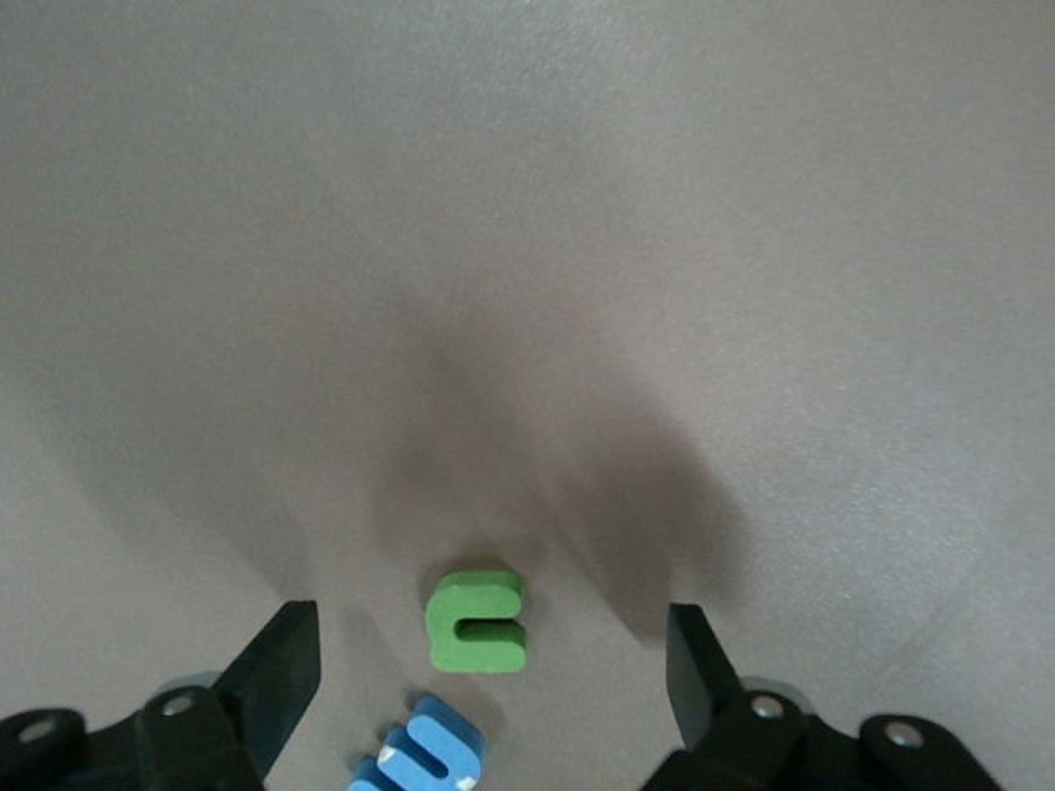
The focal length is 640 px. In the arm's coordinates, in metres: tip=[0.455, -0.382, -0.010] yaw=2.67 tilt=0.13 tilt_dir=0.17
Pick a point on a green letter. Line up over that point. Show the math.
Green letter: pixel (478, 622)
Where the gripper would land: (492, 644)
Error right in the picture ≈ -0.003 m
Error up in the picture ≈ 0.008 m
Picture right, in the arm's axes = (cos(yaw), sin(yaw)) = (cos(2.67), sin(2.67)) = (-0.891, 0.454)
Picture up, in the arm's axes = (-sin(yaw), cos(yaw)) = (-0.454, -0.891)
Move = error right × picture right + error up × picture up = -0.003 × (-0.891, 0.454) + 0.008 × (-0.454, -0.891) = (-0.001, -0.008) m
Target = tip + move = (0.455, -0.382) + (-0.001, -0.008) = (0.454, -0.390) m
Length of the move = √((-0.001)² + (-0.008)²) = 0.008 m
Lined up to begin with (within 0.02 m)? 0.008 < 0.02, so yes
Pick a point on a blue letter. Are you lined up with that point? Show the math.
Blue letter: pixel (421, 753)
Where the gripper would land: (492, 644)
Error right in the picture ≈ -0.019 m
Error up in the picture ≈ -0.030 m
Picture right, in the arm's axes = (cos(yaw), sin(yaw)) = (cos(2.67), sin(2.67)) = (-0.891, 0.454)
Picture up, in the arm's axes = (-sin(yaw), cos(yaw)) = (-0.454, -0.891)
Move = error right × picture right + error up × picture up = -0.019 × (-0.891, 0.454) + (-0.030) × (-0.454, -0.891) = (0.031, 0.018) m
Target = tip + move = (0.455, -0.382) + (0.031, 0.018) = (0.486, -0.364) m
Length of the move = √(0.031² + 0.018²) = 0.036 m
Lined up (within 0.02 m)? 0.036 ≥ 0.02, so no
